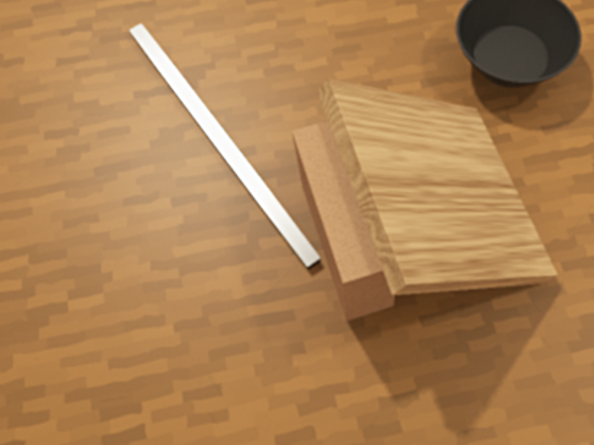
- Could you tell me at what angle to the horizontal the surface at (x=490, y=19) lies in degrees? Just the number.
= 57
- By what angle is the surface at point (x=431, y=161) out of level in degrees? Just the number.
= 37
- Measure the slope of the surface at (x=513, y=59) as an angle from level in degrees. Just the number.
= 0
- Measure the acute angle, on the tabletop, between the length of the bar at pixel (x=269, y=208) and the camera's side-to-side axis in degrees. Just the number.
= 56
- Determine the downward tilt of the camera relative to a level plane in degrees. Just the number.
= 65
